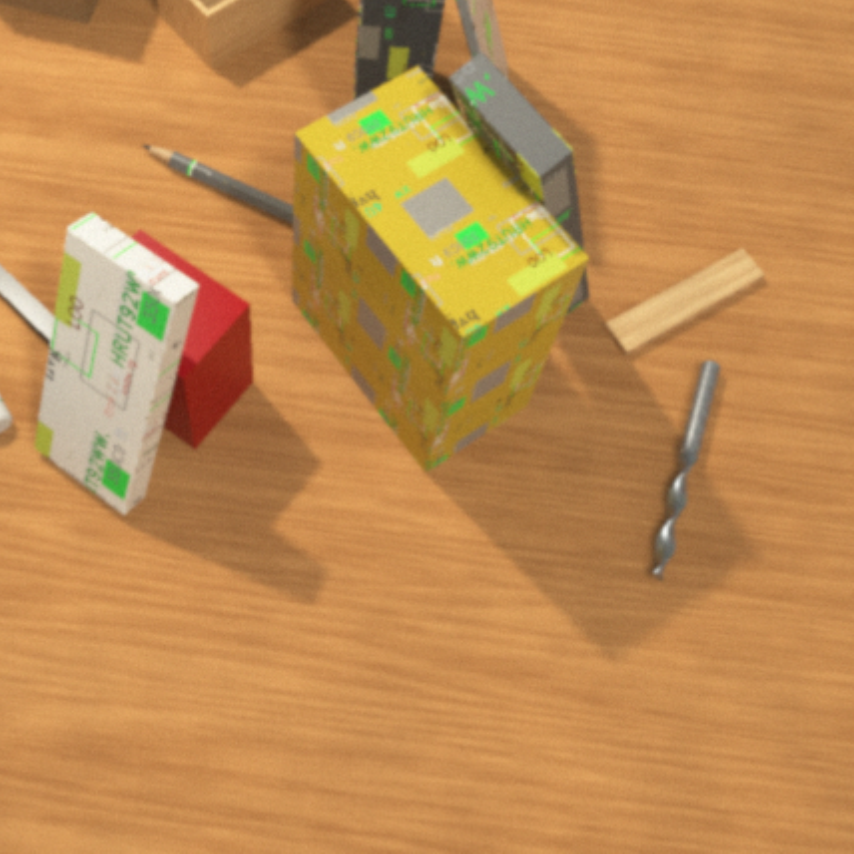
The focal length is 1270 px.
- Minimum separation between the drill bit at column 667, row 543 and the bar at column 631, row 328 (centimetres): 2.0
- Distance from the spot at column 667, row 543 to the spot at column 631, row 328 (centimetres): 9.8
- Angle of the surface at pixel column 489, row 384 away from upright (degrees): 0
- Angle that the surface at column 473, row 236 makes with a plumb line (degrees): 90
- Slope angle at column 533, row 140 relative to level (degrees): 19
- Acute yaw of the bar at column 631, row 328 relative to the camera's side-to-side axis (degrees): 33
